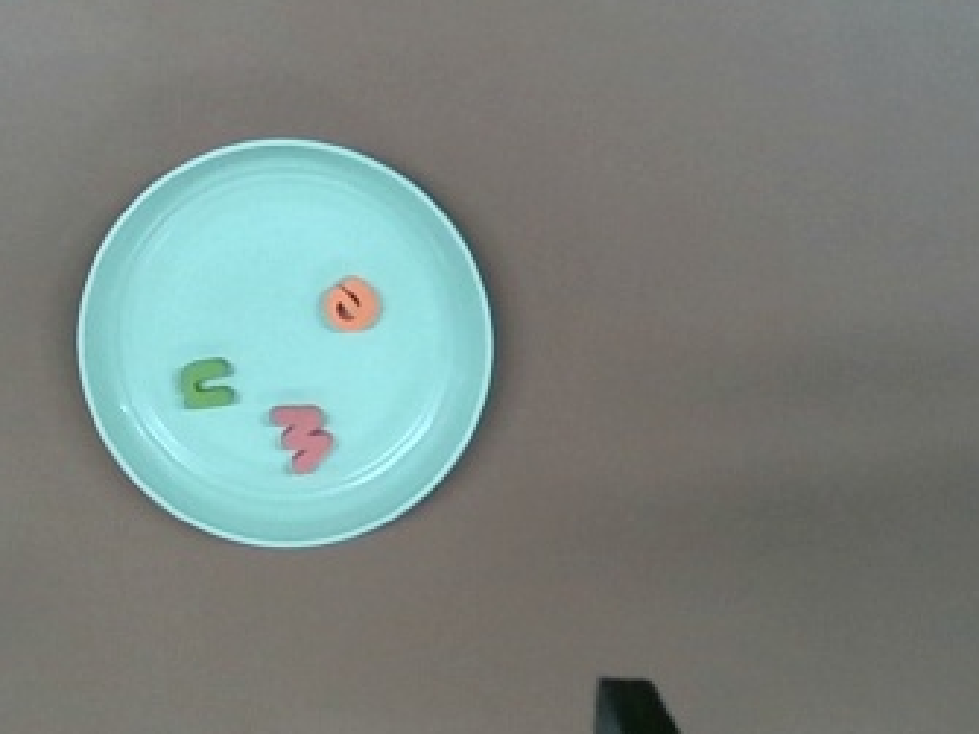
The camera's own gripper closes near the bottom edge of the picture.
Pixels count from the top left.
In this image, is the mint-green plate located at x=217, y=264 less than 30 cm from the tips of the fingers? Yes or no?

No

